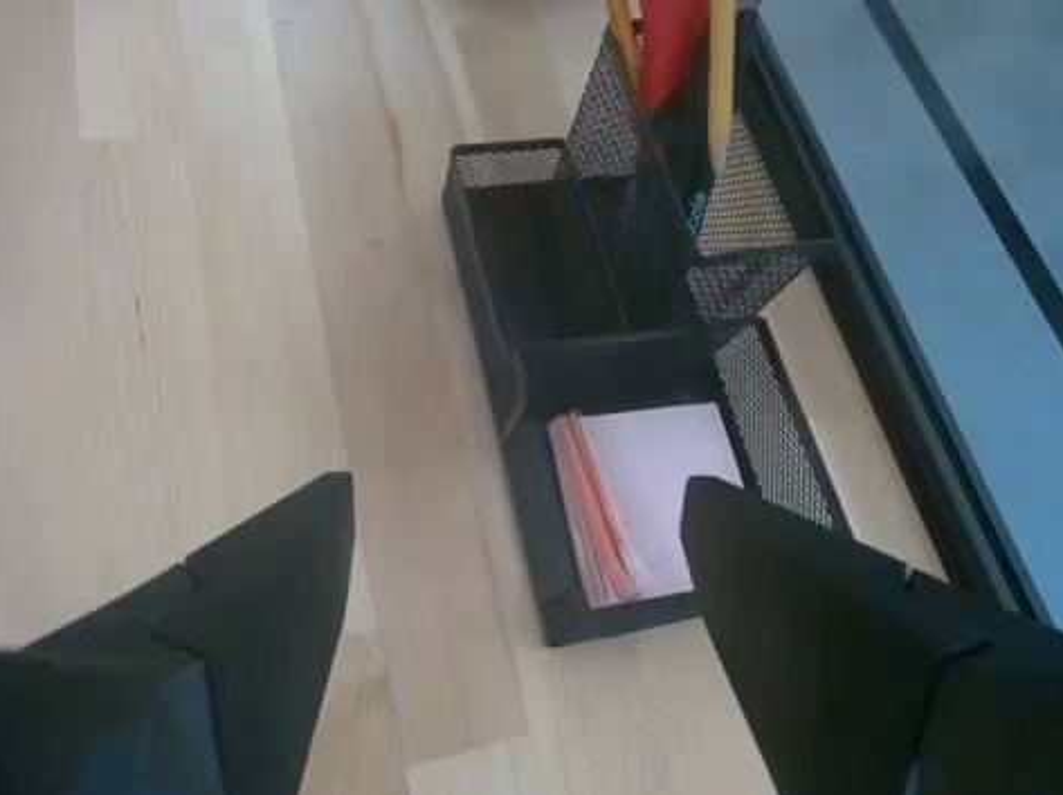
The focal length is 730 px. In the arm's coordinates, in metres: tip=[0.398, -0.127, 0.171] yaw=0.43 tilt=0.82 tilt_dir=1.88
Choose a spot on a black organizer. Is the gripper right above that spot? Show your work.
Black organizer: pixel (623, 279)
Where the gripper would land: (420, 665)
Offset right in the picture ≈ 0.073 m
Offset up in the picture ≈ 0.142 m
Picture right, in the arm's axes = (cos(yaw), sin(yaw)) = (cos(0.43), sin(0.43)) = (0.909, 0.417)
Picture up, in the arm's axes = (-sin(yaw), cos(yaw)) = (-0.417, 0.909)
Move = offset right × picture right + offset up × picture up = 0.073 × (0.909, 0.417) + 0.142 × (-0.417, 0.909) = (0.007, 0.160) m
New position = tip + move = (0.398, -0.127) + (0.007, 0.160) = (0.405, 0.033) m
Distance to move = √(0.007² + 0.160²) = 0.160 m
Lined up (within 0.02 m)? 0.160 ≥ 0.02, so no
